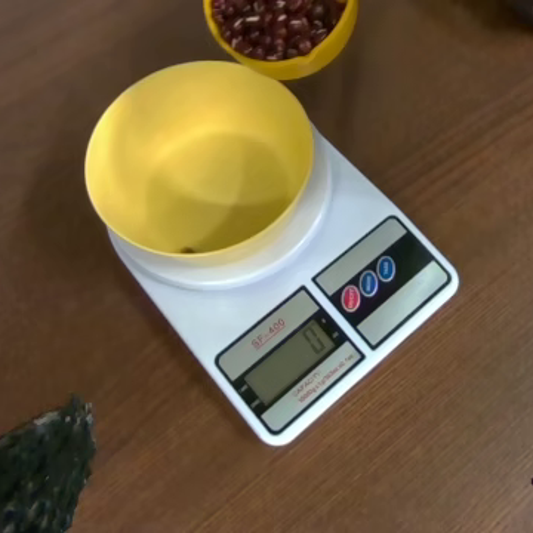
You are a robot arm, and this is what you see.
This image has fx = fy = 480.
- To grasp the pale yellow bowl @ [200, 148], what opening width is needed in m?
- 0.115 m
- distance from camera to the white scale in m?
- 0.281 m
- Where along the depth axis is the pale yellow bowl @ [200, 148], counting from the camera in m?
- 0.301 m
